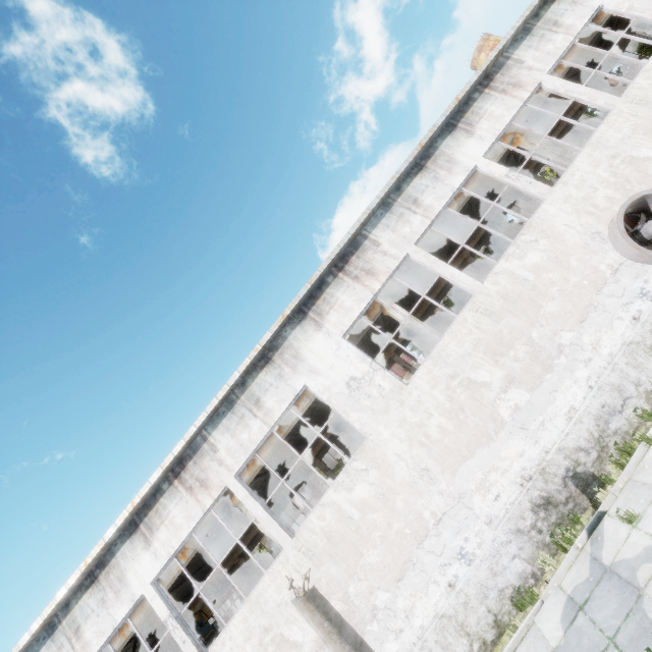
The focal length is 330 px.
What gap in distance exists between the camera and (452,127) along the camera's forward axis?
1221cm

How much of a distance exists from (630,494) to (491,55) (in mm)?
14759

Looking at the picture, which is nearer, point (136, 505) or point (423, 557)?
point (423, 557)

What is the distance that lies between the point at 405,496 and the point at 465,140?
1234cm

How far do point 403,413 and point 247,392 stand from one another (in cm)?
526

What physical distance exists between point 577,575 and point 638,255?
8623 mm

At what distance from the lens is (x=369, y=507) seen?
31.1 feet

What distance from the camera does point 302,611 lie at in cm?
498

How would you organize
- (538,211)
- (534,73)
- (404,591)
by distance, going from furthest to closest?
(534,73), (538,211), (404,591)

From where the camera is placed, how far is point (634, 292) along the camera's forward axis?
949 cm

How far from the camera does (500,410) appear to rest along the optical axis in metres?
9.43

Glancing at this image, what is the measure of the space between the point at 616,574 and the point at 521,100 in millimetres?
14308

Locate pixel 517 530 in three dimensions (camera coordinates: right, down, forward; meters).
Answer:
(5.04, 5.39, 8.61)

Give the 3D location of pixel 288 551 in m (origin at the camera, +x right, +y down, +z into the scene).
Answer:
(-1.10, 6.67, 9.63)

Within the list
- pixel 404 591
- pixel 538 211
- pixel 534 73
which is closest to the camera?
pixel 404 591

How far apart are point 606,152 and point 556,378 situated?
7.82m

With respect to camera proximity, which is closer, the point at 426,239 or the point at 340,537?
the point at 340,537

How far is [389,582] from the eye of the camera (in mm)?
8906

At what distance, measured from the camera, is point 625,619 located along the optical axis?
575 centimetres

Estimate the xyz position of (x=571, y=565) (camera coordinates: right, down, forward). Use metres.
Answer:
(5.76, 5.64, 7.66)

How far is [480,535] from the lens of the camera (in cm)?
875

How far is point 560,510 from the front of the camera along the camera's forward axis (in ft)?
28.0
